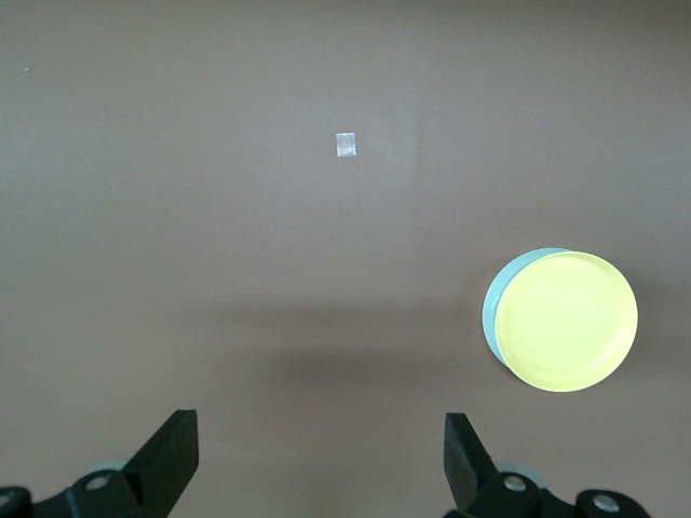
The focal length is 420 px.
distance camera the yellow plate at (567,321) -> Its depth is about 0.533 m.
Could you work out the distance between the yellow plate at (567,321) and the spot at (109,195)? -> Just about 0.619 m.
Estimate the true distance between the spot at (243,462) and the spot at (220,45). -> Best guess: 0.566 m.
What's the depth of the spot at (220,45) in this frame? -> It's roughly 0.523 m from the lens.
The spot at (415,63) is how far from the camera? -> The camera is 0.526 m from the spot at (415,63).
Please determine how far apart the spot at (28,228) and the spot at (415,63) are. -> Estimated: 0.554 m.
